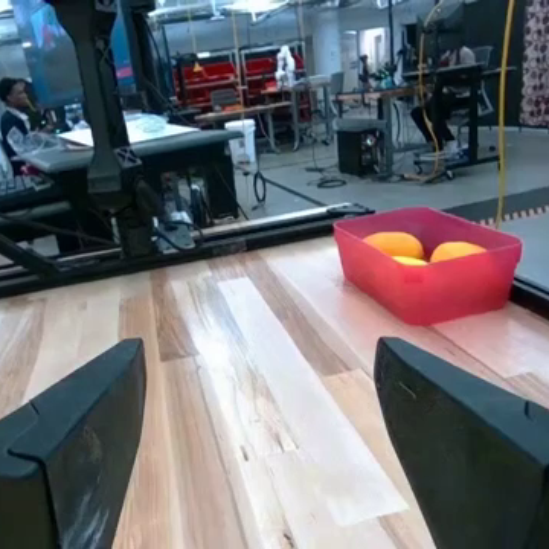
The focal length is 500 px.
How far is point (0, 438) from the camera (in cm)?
6.4
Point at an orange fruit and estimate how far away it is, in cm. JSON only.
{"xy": [397, 243], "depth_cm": 57.4}
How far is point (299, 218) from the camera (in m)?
0.837
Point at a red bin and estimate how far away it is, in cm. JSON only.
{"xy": [447, 290], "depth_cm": 46.7}
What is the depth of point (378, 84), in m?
4.659
